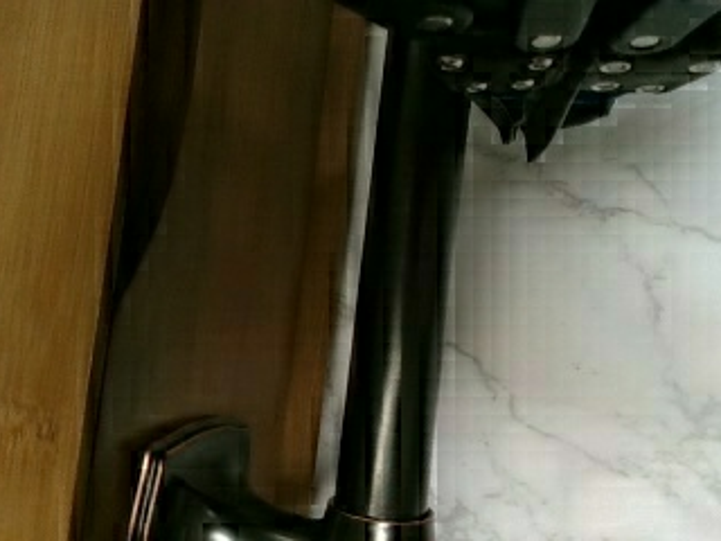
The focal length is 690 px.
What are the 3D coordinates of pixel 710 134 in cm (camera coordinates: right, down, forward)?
(10.9, -4.3, 21.4)

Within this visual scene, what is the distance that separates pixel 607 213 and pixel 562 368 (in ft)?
0.172

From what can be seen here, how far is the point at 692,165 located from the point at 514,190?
0.181 feet

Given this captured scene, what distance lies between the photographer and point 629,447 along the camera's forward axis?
216 millimetres

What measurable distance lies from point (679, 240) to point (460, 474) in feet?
0.341

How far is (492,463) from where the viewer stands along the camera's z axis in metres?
0.230

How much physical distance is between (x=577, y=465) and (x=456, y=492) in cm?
4.1

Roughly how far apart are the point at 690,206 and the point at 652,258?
2.0 centimetres

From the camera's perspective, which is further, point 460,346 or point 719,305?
point 460,346

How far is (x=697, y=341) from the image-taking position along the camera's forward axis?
0.212 m

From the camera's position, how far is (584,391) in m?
0.222

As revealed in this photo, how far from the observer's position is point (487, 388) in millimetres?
232

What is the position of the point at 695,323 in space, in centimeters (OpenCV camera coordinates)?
(10.3, 1.6, 21.2)

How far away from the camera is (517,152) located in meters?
0.232

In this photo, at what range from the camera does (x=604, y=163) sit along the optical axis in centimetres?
22.3

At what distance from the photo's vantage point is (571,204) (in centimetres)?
22.6

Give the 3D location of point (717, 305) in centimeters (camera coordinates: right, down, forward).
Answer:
(10.9, 1.1, 21.0)

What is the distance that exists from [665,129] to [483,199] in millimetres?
61

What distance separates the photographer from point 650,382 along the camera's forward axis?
21.5 cm
